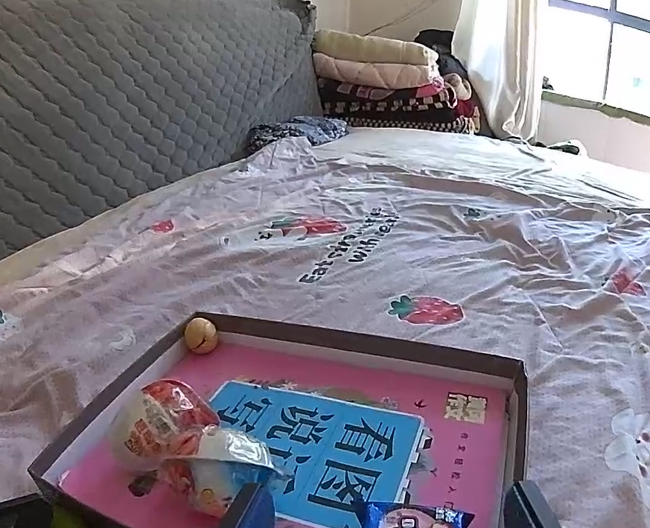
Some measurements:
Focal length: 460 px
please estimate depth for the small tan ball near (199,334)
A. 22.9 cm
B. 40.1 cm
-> B
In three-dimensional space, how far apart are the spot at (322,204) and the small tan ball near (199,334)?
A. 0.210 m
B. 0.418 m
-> B
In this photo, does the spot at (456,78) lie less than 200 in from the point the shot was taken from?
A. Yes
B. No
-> A
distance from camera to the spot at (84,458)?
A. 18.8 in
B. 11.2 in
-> B
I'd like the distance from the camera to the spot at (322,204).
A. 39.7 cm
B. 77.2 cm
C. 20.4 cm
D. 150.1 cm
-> B
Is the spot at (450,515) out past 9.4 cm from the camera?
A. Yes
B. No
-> A
